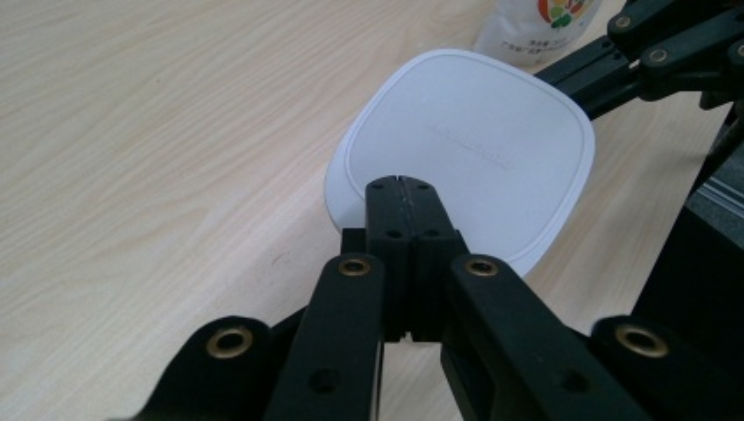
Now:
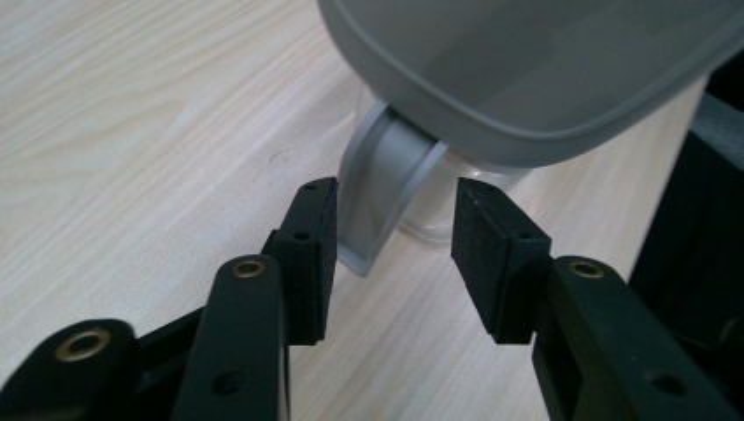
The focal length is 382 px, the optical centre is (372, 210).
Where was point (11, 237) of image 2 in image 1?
[68, 328]
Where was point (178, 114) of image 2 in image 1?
[202, 220]
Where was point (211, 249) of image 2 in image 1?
hidden
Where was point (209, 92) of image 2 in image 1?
[229, 199]
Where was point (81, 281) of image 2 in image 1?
[115, 368]
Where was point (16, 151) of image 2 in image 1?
[78, 254]
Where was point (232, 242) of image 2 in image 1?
hidden
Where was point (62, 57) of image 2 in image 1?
[119, 171]
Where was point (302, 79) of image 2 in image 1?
[307, 186]
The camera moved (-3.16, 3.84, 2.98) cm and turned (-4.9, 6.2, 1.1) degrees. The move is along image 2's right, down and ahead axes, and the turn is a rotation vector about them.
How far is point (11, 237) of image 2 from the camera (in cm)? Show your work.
Match in image 1: (68, 328)
Lens distortion: small
With the camera's turn undone = (68, 328) rotated by (4.9, -6.2, -1.1) degrees = (5, 309)
Parallax in y = 309 - 237 = 72 px
Pixels from centre = 309 - 210 = 99 px
Depth = (focal length * move down - pixels from centre * move ahead) / parallax = (382 * 3.84 - 99 * 2.98) / 72 = (1466.88 - 295.02) / 72 = 1171.86 / 72 = 16.3 cm
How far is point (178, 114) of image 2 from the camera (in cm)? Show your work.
Match in image 1: (202, 220)
Lens distortion: small
With the camera's turn undone = (202, 220) rotated by (4.9, -6.2, -1.1) degrees = (149, 191)
Parallax in y = 191 - 114 = 77 px
Pixels from centre = 191 - 210 = -19 px
Depth = (focal length * move down - pixels from centre * move ahead) / parallax = (382 * 3.84 - (-19) * 2.98) / 77 = (1466.88 - (-56.62)) / 77 = 1523.5 / 77 = 19.8 cm
